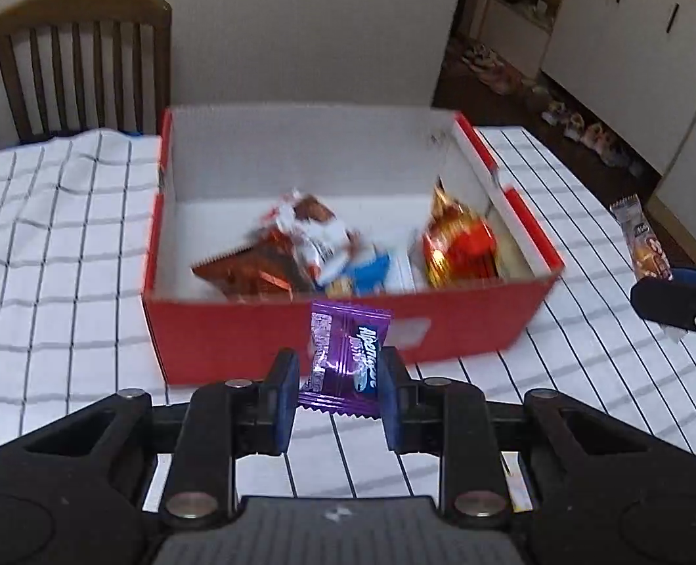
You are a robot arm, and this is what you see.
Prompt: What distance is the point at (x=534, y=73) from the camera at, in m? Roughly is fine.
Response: About 2.41 m

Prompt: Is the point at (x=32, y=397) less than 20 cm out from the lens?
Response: Nope

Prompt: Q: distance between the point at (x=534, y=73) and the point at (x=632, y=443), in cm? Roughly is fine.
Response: About 280 cm

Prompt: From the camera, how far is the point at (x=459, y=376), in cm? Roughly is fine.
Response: About 37 cm

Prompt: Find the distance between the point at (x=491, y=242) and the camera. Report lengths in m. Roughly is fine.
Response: About 0.35 m

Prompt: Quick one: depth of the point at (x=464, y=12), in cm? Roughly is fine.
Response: About 277 cm

